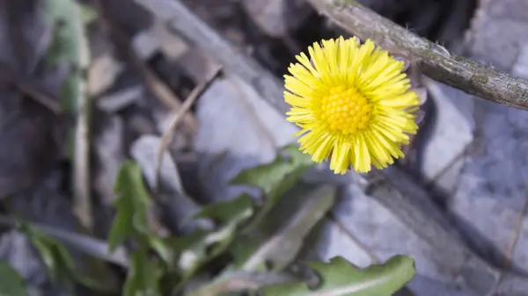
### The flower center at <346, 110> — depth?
14.3 centimetres

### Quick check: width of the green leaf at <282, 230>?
1.1 centimetres

